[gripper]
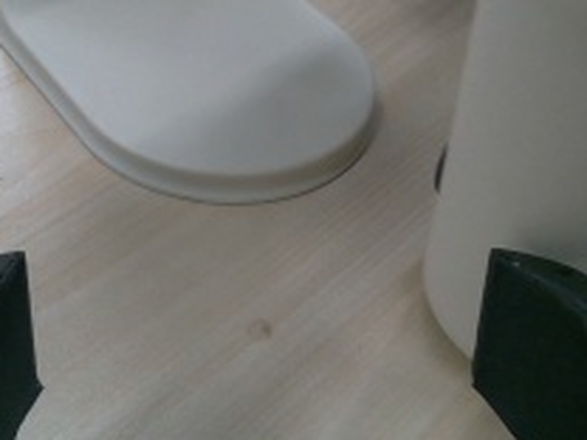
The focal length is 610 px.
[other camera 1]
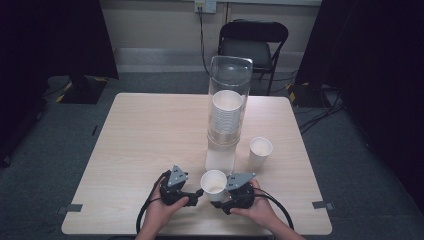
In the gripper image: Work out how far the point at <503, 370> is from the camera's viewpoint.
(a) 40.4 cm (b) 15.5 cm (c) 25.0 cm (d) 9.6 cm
(d)
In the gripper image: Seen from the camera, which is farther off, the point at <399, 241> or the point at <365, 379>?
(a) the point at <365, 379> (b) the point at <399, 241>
(b)
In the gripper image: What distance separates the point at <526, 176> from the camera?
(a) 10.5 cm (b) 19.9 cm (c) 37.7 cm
(a)
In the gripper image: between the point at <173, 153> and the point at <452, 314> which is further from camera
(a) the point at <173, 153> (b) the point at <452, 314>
(a)
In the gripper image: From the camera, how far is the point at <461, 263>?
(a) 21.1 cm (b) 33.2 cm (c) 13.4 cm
(c)
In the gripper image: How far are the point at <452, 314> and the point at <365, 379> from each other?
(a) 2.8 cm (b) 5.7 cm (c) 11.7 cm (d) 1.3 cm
(a)
